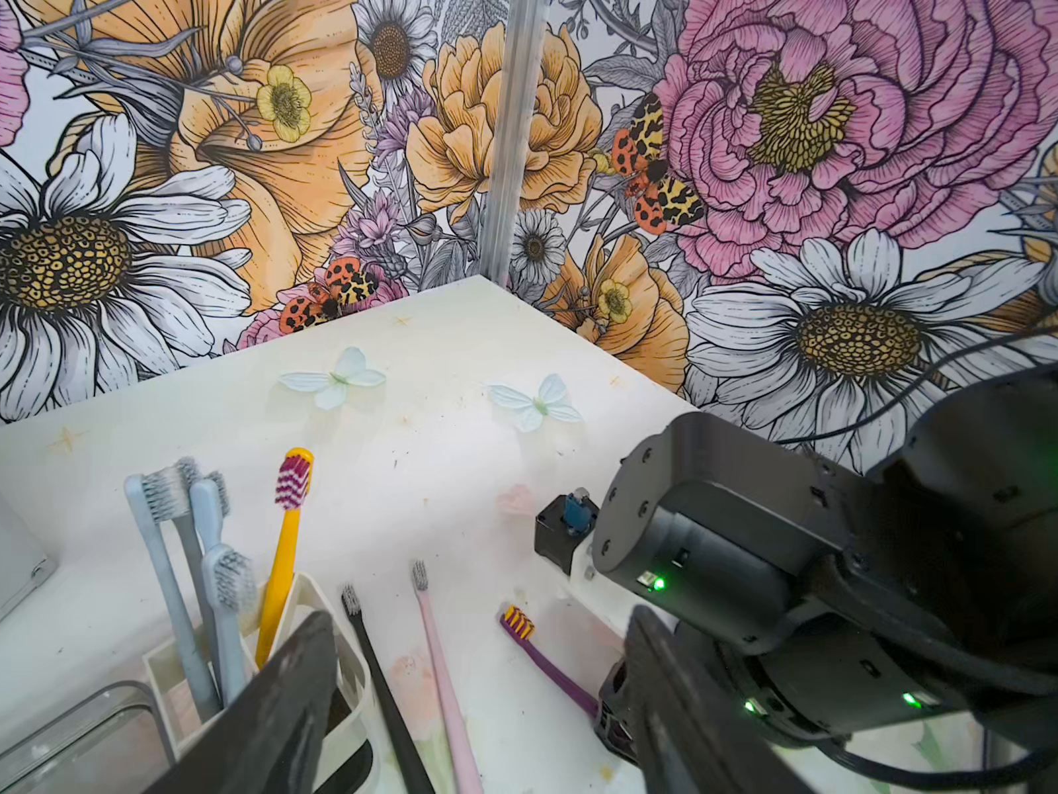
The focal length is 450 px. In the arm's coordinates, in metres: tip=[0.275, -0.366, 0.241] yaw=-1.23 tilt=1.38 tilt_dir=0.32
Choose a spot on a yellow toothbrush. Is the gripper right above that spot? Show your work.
Yellow toothbrush: at (297, 467)
Going straight down, the gripper lands: below the image
Offset right in the image ≈ -0.077 m
Offset up in the image ≈ 0.091 m
Image right, in the arm's axes = (cos(yaw), sin(yaw)) = (cos(-1.23), sin(-1.23)) = (0.334, -0.942)
Image up, in the arm's axes = (-sin(yaw), cos(yaw)) = (0.942, 0.334)
Move = offset right × image right + offset up × image up = -0.077 × (0.334, -0.942) + 0.091 × (0.942, 0.334) = (0.060, 0.103) m
New position = tip + move = (0.275, -0.366) + (0.060, 0.103) = (0.335, -0.263) m
Distance to move = √(0.060² + 0.103²) = 0.119 m
Lined up (within 0.02 m)? 0.119 ≥ 0.02, so no
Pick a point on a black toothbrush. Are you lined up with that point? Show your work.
Black toothbrush: at (412, 765)
Going straight down, the gripper lands: below the image
Offset right in the image ≈ -0.016 m
Offset up in the image ≈ 0.033 m
Image right, in the arm's axes = (cos(yaw), sin(yaw)) = (cos(-1.23), sin(-1.23)) = (0.334, -0.942)
Image up, in the arm's axes = (-sin(yaw), cos(yaw)) = (0.942, 0.334)
Move = offset right × image right + offset up × image up = -0.016 × (0.334, -0.942) + 0.033 × (0.942, 0.334) = (0.026, 0.026) m
New position = tip + move = (0.275, -0.366) + (0.026, 0.026) = (0.301, -0.340) m
Distance to move = √(0.026² + 0.026²) = 0.037 m
Lined up (within 0.02 m)? 0.037 ≥ 0.02, so no
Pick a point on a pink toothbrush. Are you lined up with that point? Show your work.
Pink toothbrush: at (455, 729)
Going straight down, the gripper lands: below the image
Offset right in the image ≈ 0.010 m
Offset up in the image ≈ 0.052 m
Image right, in the arm's axes = (cos(yaw), sin(yaw)) = (cos(-1.23), sin(-1.23)) = (0.334, -0.942)
Image up, in the arm's axes = (-sin(yaw), cos(yaw)) = (0.942, 0.334)
Move = offset right × image right + offset up × image up = 0.010 × (0.334, -0.942) + 0.052 × (0.942, 0.334) = (0.052, 0.008) m
New position = tip + move = (0.275, -0.366) + (0.052, 0.008) = (0.327, -0.358) m
Distance to move = √(0.052² + 0.008²) = 0.053 m
Lined up (within 0.02 m)? 0.053 ≥ 0.02, so no
